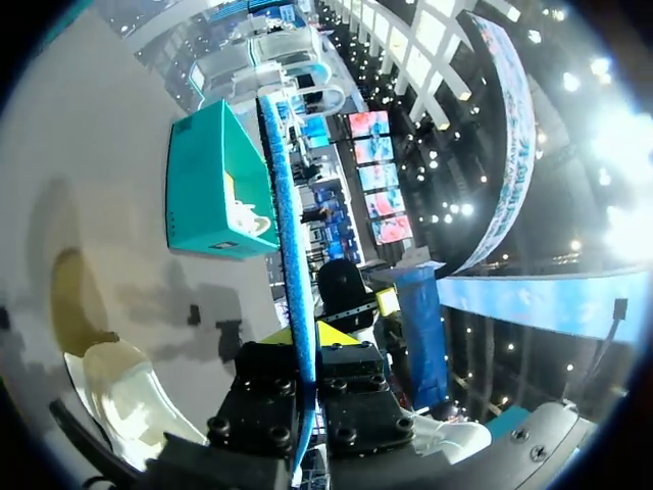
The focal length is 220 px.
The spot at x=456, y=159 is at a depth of 4372 millimetres.
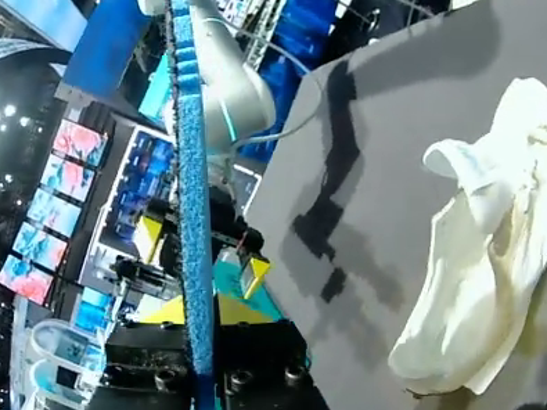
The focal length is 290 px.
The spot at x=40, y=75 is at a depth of 3997 millimetres.
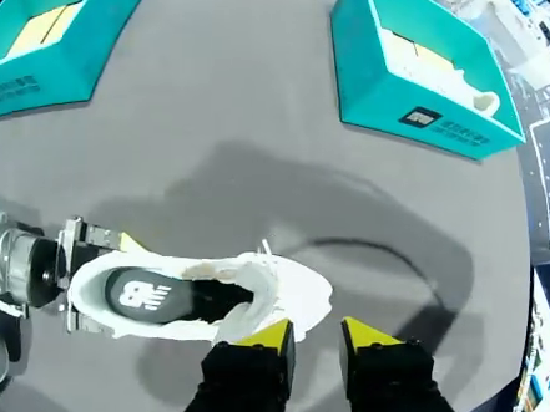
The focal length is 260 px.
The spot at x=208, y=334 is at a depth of 258 millimetres.
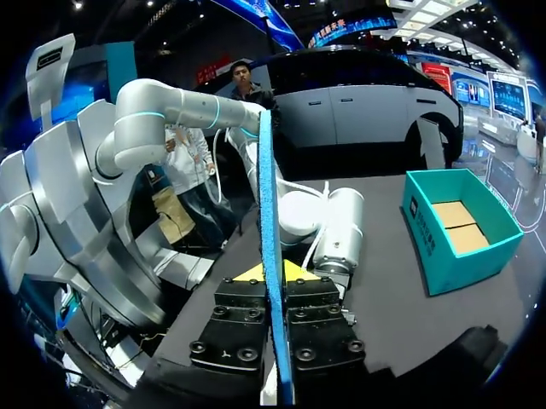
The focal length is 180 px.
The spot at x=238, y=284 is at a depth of 88 millimetres.
